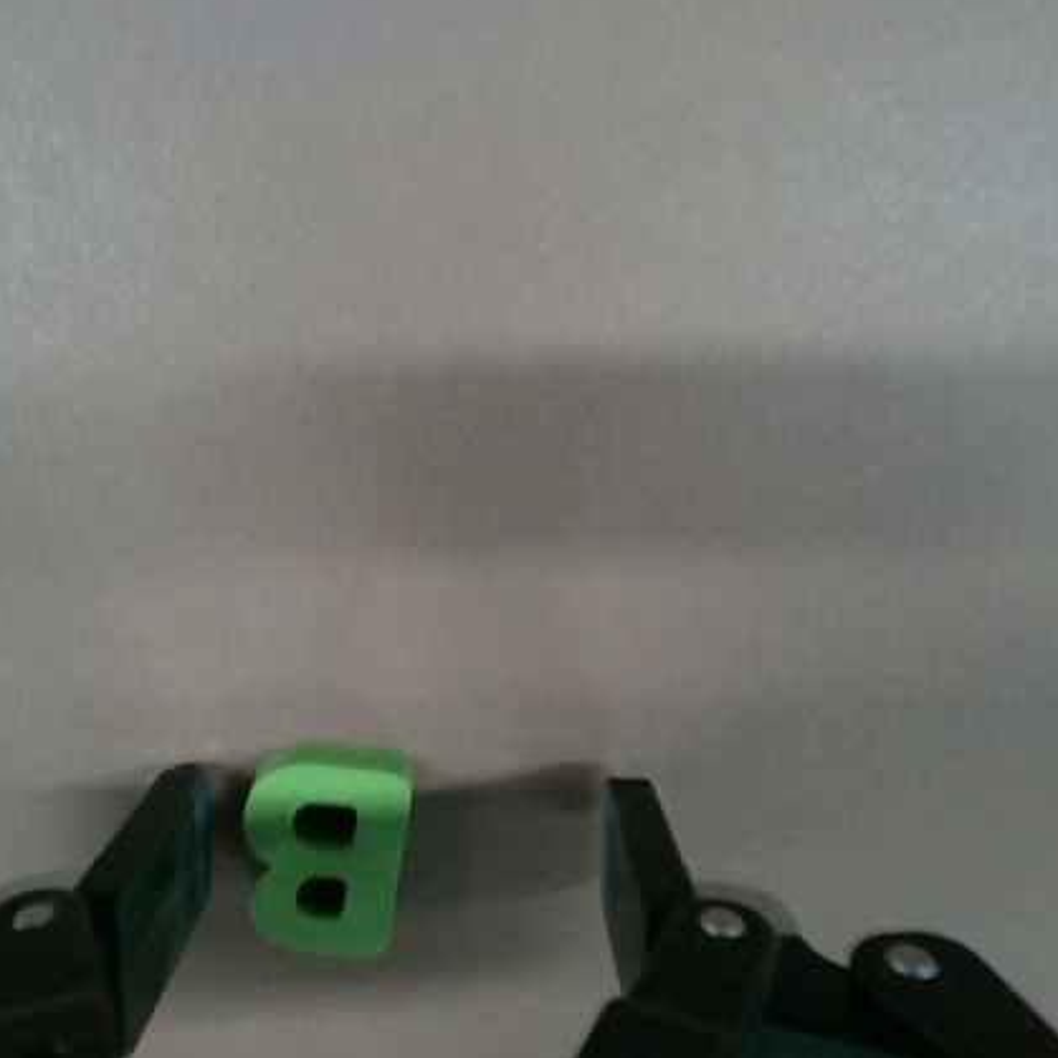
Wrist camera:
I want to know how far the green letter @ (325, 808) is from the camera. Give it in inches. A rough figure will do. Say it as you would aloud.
six inches
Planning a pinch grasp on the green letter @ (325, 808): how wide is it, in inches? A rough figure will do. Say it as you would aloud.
one inch
